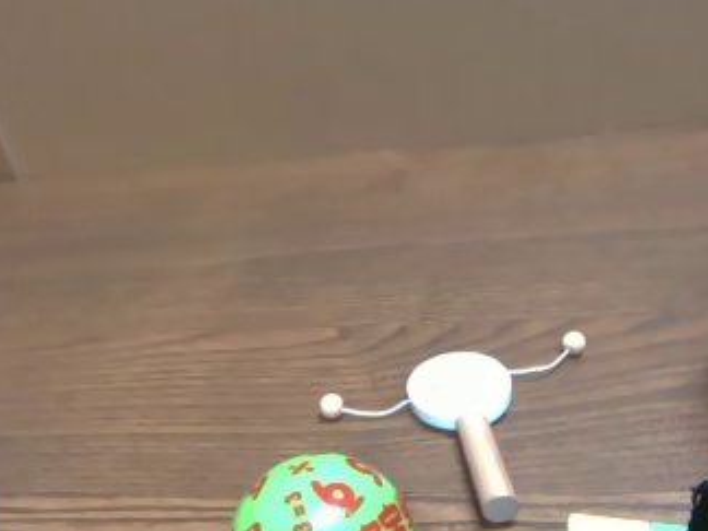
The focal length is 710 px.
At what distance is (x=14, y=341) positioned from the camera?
1.457 feet

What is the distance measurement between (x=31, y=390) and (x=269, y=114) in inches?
12.07

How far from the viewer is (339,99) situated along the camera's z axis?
59.2 centimetres

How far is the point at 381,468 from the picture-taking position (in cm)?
32.0

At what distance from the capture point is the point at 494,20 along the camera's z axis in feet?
1.791

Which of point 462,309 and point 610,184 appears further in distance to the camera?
point 610,184

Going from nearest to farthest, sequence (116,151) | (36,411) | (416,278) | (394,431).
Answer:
(394,431)
(36,411)
(416,278)
(116,151)

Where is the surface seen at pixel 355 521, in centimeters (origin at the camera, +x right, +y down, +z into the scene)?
(0.0, 8.1, 22.5)

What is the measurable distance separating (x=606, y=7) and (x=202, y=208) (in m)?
0.349

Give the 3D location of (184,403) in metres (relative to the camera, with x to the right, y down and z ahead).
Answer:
(-0.090, 0.073, 0.375)

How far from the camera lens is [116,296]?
0.474 m

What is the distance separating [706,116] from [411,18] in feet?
0.828

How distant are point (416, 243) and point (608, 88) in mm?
223

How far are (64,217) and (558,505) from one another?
18.25 inches

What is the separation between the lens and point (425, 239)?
48.3 cm

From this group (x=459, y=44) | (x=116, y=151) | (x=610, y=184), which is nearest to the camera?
(x=610, y=184)

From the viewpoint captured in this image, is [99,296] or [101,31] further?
[101,31]

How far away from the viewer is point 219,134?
2.030 feet

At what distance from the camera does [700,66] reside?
55.2 centimetres

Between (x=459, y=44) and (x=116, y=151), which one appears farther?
(x=116, y=151)

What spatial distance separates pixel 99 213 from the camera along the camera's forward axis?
1.936ft

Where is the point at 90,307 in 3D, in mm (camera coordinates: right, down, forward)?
(-174, 27, 467)

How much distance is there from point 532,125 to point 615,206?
0.432ft
